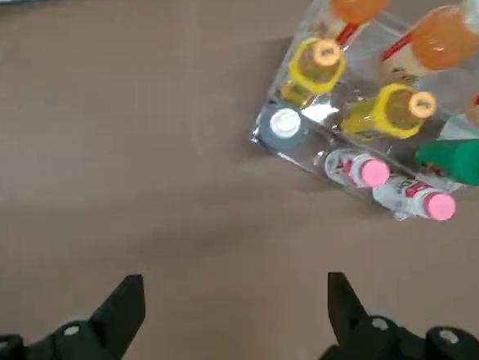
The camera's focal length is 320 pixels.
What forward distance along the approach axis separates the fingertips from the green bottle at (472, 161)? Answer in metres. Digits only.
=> 0.268
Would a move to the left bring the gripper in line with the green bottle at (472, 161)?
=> no
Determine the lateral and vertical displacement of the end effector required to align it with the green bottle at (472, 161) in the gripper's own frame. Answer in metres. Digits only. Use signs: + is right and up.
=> (0.295, 0.028)
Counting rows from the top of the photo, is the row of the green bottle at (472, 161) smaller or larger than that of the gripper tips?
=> smaller
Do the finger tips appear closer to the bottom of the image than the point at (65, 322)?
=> no
